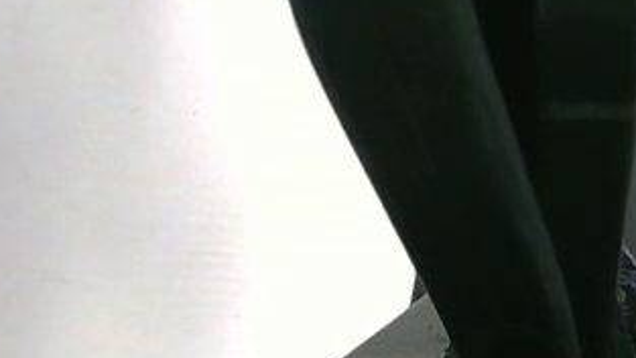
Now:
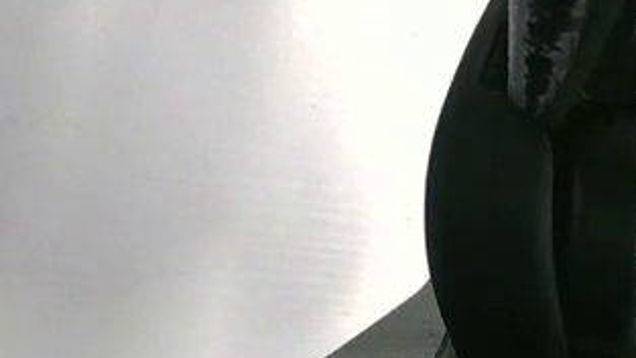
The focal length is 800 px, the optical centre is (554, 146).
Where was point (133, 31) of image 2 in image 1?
[2, 41]
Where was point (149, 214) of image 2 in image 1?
[25, 222]
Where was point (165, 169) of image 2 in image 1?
[41, 177]
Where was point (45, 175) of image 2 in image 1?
out of view
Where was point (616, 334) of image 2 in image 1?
on the gripper
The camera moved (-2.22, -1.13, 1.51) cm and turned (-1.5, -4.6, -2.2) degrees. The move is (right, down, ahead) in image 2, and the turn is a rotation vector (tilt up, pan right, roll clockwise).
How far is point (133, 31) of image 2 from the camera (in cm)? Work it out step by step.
Match in image 1: (2, 41)
Lens distortion: too large to triangulate
Depth by eye ≈ 26.7 cm
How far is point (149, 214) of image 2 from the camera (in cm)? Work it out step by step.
Match in image 1: (25, 222)
Lens distortion: too large to triangulate
Depth by eye ≈ 27.9 cm
